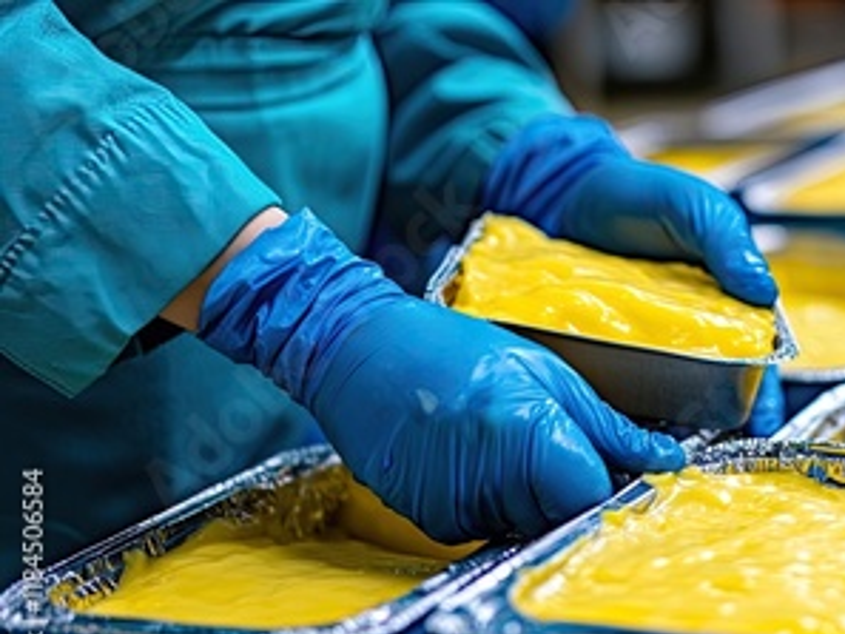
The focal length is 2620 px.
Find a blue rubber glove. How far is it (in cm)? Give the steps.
Position in the image: (422, 390)
Endpoints: (223, 277), (610, 493)
Apparent size = sqrt((610 - 223)**2 + (493 - 277)**2) = 443 px
Real size ~ 16.7 cm
Distance from the camera = focal length * real size / apparent size = 2620 * 16.7 / 443 = 98.8 cm
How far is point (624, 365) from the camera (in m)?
1.060
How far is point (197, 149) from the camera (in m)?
0.999
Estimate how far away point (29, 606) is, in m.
0.946
